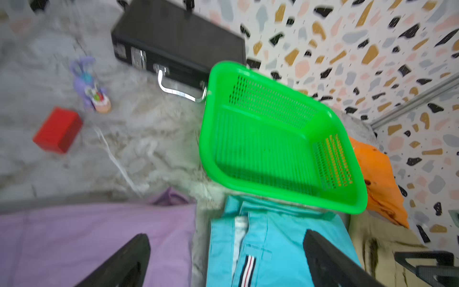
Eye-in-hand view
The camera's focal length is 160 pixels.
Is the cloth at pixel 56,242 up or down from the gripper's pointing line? Down.
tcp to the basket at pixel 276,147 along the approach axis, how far Approx. 302 mm.
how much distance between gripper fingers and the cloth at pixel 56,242 Approx. 205 mm.
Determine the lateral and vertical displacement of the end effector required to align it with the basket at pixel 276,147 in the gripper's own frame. 126 mm right, 103 mm down.
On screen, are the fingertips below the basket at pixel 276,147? Yes.
